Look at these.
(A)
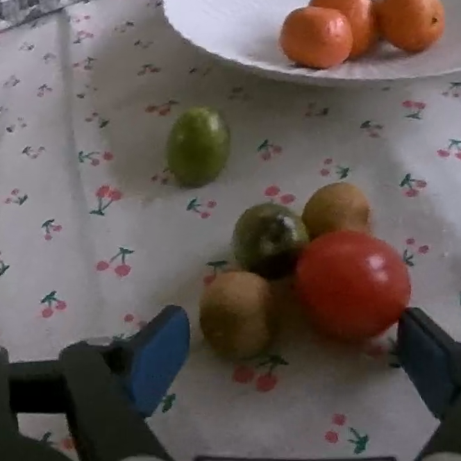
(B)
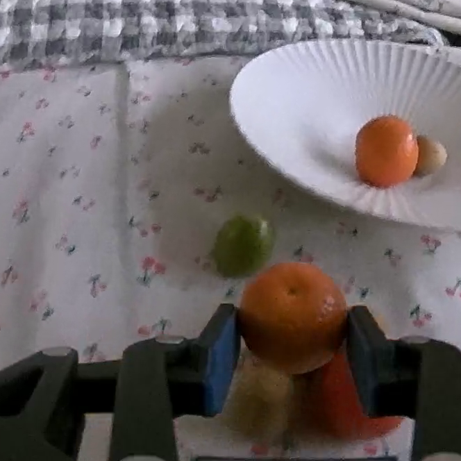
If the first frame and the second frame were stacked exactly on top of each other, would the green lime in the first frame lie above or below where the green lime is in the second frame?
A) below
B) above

B)

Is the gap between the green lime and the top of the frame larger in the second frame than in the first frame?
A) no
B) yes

B)

